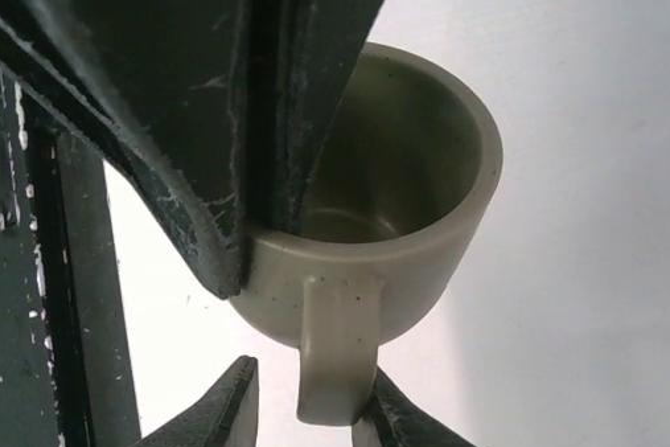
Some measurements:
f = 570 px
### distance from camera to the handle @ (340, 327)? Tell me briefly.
The handle @ (340, 327) has a depth from the camera of 10.3 cm.

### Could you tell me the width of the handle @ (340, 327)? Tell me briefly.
The physical width of the handle @ (340, 327) comes out to 1.4 cm.

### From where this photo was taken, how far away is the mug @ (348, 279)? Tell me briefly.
The z-distance from the camera to the mug @ (348, 279) is 10.4 cm.

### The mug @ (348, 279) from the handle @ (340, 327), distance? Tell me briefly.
The actual distance between the mug @ (348, 279) and the handle @ (340, 327) is close to 0.9 cm.

